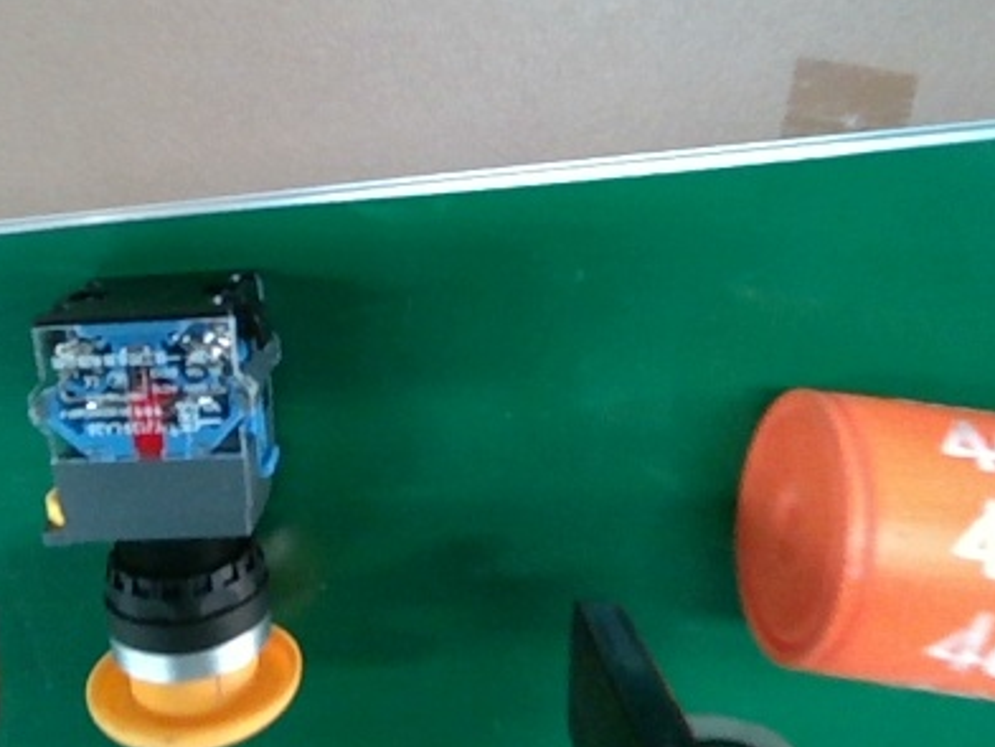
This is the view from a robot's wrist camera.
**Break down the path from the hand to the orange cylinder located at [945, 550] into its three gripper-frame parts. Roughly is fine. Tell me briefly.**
0.10 metres right, 0.02 metres up and 0.01 metres back to reach the orange cylinder located at [945, 550].

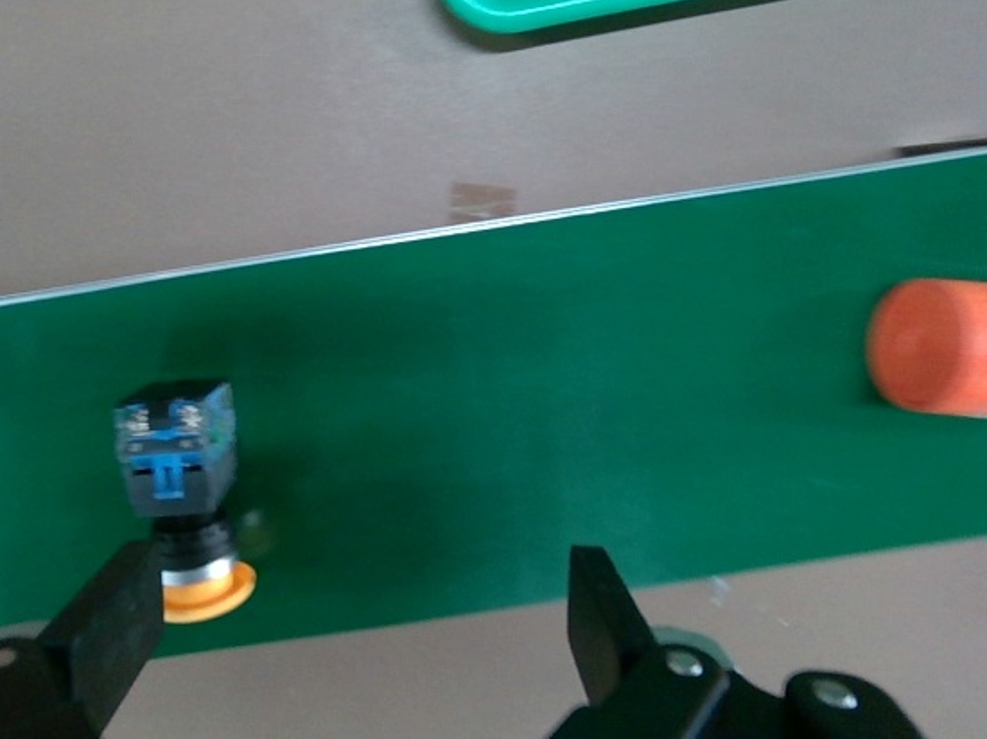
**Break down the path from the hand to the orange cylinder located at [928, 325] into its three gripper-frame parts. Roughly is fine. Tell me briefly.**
0.19 metres right, 0.05 metres up and 0.08 metres forward to reach the orange cylinder located at [928, 325].

